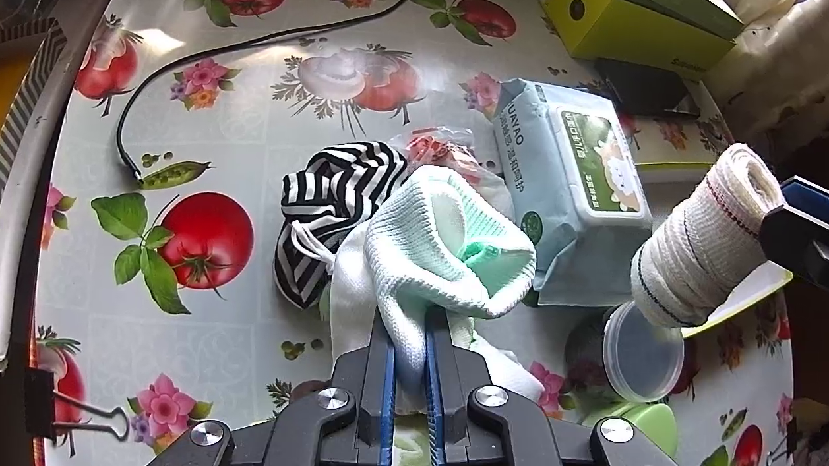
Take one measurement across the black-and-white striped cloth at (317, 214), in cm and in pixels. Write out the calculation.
Real size ≈ 10.3 cm
Opposite edges: (275, 274), (371, 141)
Apparent size = √((371 - 275)² + (274 - 141)²) = 164 px
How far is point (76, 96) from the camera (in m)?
0.228
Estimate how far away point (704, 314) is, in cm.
13.3
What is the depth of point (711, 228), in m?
0.119
